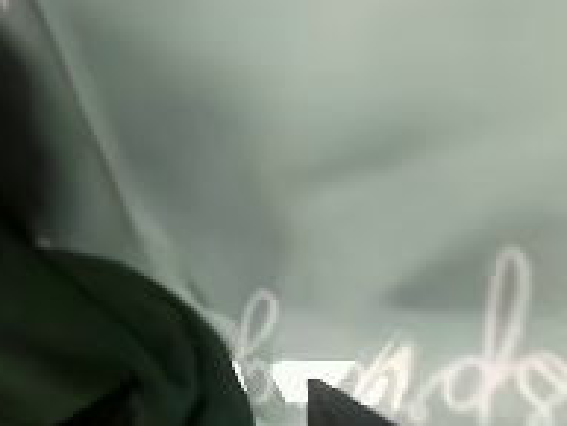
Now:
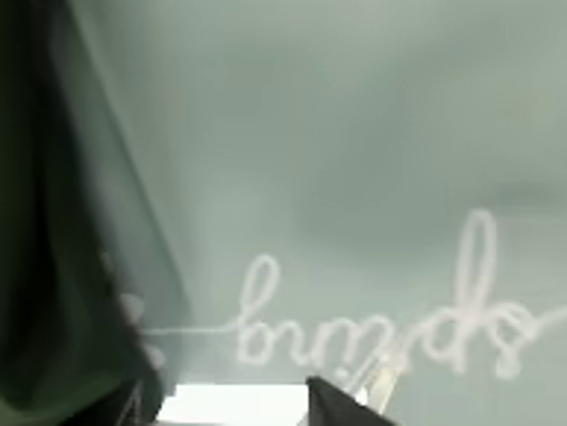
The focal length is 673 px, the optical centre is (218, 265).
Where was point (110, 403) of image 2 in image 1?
on the gripper
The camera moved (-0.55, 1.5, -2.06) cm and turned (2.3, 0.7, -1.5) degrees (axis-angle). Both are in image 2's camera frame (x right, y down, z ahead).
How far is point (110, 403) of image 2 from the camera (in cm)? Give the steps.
Match in image 1: it moves with the camera, so can't triangulate
Depth by eye: about 17.1 cm
